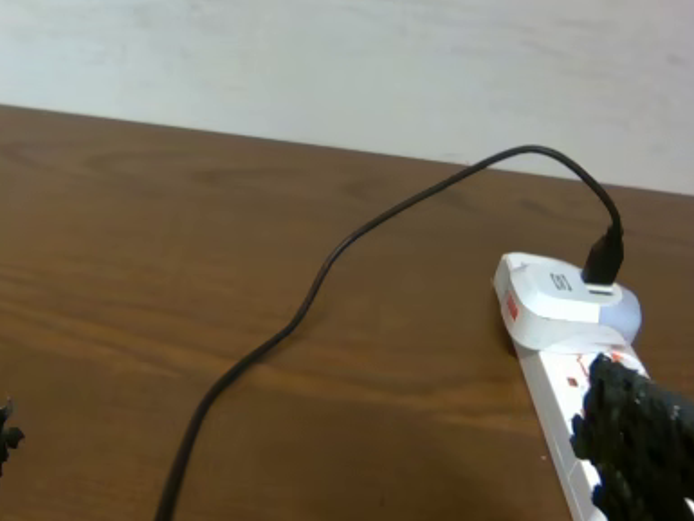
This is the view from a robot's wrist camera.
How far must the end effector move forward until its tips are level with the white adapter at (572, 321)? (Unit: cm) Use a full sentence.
The fingertips would draw level with the white adapter at (572, 321) after a forward move of 19.6cm.
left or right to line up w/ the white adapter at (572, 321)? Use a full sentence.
Relative to the end effector, the white adapter at (572, 321) falls on the right.
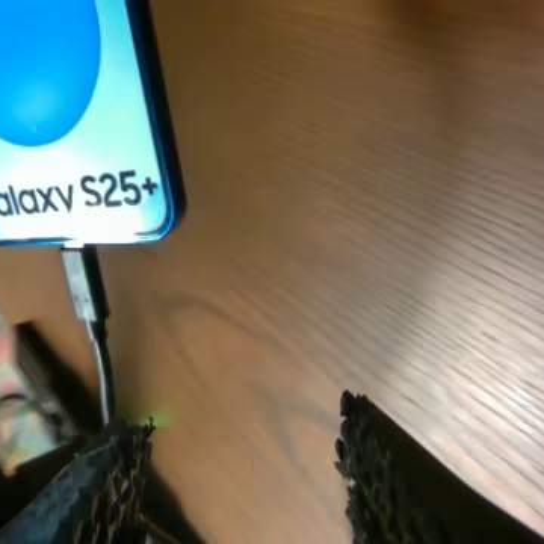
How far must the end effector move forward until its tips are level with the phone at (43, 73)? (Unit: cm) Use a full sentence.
The fingertips would draw level with the phone after a forward move of 5.5cm.
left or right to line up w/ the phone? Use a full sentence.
Relative to the end effector, the phone falls on the left.
